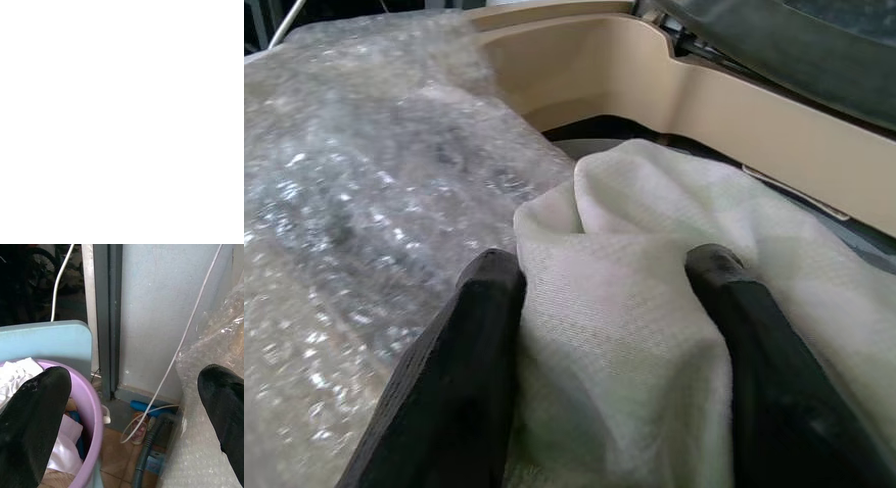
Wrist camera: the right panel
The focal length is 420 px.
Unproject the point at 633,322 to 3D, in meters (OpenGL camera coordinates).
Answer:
(0.009, -0.012, -0.061)

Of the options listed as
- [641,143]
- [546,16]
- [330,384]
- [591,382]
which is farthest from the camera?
[546,16]

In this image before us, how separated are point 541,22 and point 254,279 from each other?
29.2 cm

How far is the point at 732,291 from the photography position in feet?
0.229

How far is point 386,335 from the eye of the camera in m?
0.091

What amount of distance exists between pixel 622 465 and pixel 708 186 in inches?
3.18

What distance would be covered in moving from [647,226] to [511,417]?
5.7cm

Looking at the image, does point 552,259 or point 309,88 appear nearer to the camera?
point 552,259

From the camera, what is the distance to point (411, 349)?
66 millimetres

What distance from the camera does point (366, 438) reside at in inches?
2.32

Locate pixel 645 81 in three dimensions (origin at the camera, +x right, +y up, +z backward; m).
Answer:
(0.074, 0.160, -0.402)

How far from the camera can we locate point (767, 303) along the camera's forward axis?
67 millimetres

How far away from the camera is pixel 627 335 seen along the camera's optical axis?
0.060 meters

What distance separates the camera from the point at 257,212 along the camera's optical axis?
114 mm

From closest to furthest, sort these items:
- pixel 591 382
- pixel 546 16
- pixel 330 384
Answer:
pixel 591 382, pixel 330 384, pixel 546 16

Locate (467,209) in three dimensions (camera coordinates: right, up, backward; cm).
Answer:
(-2.8, 0.9, -11.1)

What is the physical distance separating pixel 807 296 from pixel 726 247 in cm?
2.2

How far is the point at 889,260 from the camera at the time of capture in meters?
0.347

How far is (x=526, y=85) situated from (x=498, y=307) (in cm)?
29.5

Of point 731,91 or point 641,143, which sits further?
point 731,91

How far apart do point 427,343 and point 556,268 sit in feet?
0.079

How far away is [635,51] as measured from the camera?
1.290ft
